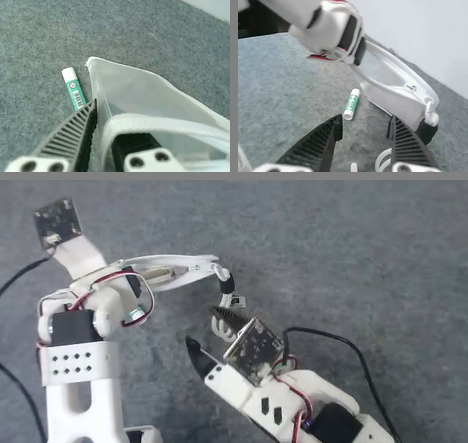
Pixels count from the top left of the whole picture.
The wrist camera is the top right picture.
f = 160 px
> Any idea how wide the glue stick at pixel 352,103 is? I need it in mm.
Approx. 22 mm
> Camera distance of the glue stick at pixel 352,103? I need it in mm.
Approx. 365 mm
